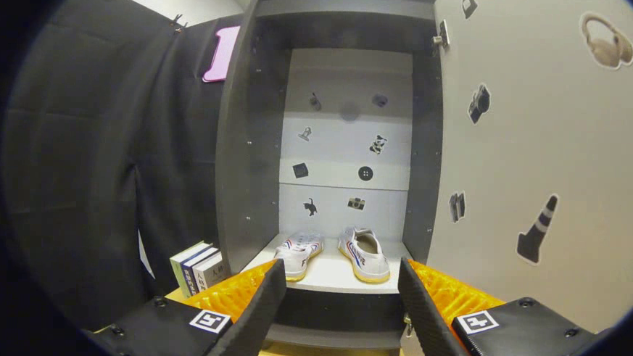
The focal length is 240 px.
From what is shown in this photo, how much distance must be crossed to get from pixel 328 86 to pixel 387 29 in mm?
251

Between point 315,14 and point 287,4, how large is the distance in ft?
0.210

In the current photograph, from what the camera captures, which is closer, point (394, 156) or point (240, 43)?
point (240, 43)

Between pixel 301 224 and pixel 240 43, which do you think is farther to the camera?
pixel 301 224

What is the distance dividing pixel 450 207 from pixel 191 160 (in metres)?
0.866

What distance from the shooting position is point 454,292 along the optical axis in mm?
90

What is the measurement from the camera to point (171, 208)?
857 millimetres

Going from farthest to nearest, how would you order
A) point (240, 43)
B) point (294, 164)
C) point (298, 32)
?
point (294, 164) → point (298, 32) → point (240, 43)

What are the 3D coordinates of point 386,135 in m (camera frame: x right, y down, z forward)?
(0.182, -0.130, 0.598)

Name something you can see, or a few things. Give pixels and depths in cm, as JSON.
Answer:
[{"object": "shoe cabinet", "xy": [343, 138], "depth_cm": 61.6}]

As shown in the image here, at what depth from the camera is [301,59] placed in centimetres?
60.4

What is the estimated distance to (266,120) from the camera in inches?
20.09

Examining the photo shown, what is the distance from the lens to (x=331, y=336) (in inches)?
16.75

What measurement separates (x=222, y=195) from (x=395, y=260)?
391 mm

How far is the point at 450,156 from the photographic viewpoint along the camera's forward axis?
32.9 centimetres

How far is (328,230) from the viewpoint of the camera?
646 millimetres

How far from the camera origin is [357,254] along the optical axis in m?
0.444

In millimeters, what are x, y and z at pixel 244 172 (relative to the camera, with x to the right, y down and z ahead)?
(-135, -10, 432)
